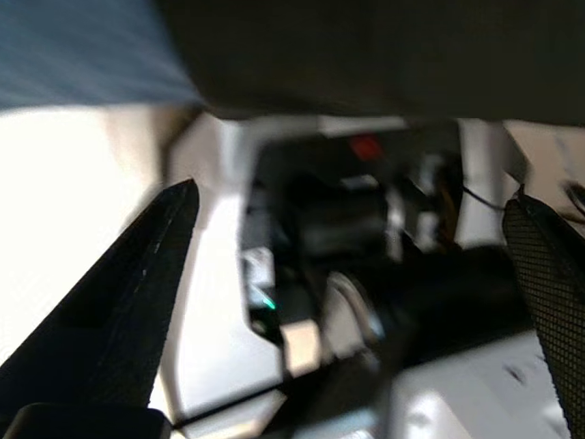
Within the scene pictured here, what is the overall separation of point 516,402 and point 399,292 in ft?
0.415

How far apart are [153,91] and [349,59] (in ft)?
0.242

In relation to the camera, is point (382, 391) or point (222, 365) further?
point (222, 365)

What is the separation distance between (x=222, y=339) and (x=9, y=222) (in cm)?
38.2

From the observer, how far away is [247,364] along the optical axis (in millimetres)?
674

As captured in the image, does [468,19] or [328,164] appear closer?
[468,19]

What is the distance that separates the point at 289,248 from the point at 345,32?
47.9cm

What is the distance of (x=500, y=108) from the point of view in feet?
0.665

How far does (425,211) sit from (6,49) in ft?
2.061

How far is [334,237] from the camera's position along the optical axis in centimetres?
59.7

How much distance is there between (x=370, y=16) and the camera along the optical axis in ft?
0.450

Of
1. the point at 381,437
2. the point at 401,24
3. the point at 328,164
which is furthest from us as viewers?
the point at 328,164

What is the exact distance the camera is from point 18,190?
68.0cm

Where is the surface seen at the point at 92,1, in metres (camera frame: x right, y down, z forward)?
(-0.054, -0.059, 0.121)

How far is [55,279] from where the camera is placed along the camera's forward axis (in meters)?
0.782

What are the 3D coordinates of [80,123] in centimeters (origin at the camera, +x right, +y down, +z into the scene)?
(-30.4, -13.8, 65.2)

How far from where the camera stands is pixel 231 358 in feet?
2.155

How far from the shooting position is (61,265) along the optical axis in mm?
770

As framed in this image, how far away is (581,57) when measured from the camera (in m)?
0.168

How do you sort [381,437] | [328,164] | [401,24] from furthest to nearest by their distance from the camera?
1. [328,164]
2. [381,437]
3. [401,24]

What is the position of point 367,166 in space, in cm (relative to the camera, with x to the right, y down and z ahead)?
(9.5, -6.6, 55.4)

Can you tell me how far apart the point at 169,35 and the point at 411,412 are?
26.0cm

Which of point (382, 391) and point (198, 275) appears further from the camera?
point (198, 275)
